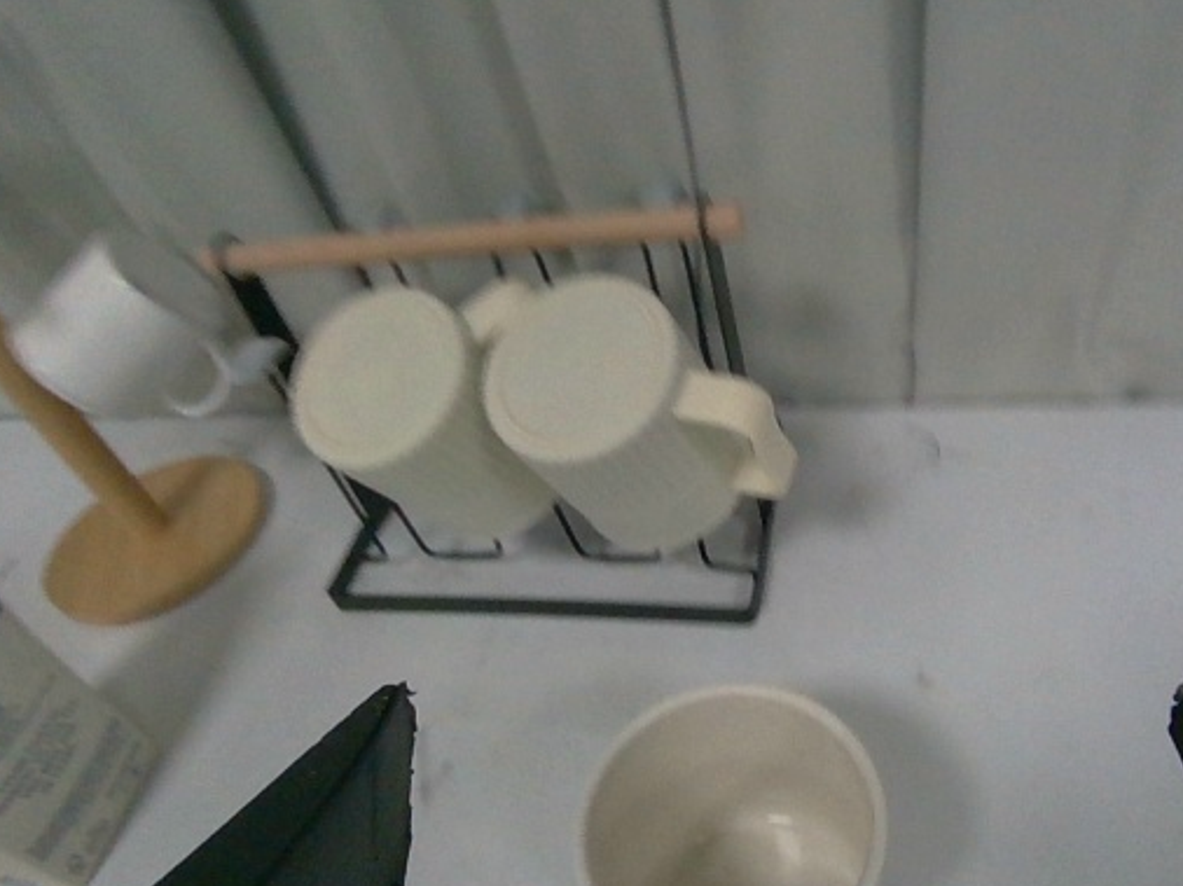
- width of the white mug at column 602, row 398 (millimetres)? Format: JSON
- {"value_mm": 73}
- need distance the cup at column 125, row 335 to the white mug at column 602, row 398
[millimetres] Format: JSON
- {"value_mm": 265}
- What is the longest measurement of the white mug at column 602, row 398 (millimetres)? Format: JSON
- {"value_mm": 131}
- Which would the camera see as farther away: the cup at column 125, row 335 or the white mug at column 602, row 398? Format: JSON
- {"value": "cup"}
